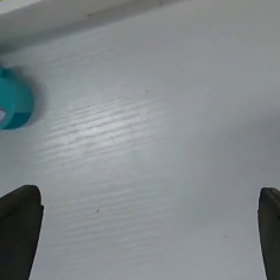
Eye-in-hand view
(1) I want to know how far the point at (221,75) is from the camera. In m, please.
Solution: 0.311
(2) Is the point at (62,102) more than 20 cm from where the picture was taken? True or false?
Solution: True
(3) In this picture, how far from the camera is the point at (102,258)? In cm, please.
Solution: 33.7
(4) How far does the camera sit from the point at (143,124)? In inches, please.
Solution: 12.7
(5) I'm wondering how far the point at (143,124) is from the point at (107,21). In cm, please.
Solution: 7.5
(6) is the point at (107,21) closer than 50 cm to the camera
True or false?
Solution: True
